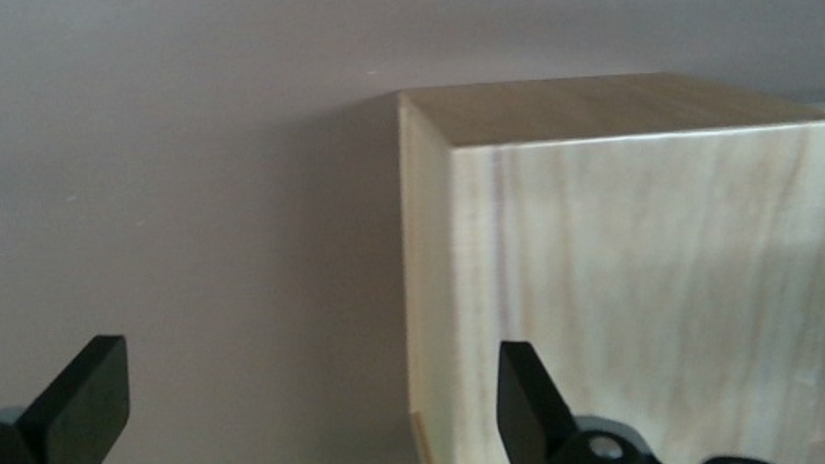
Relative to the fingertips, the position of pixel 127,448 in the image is lower.
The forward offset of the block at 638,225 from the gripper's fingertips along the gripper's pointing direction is 23 cm.
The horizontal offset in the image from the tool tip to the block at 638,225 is 19 cm to the right.
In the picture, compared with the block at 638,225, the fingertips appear lower.
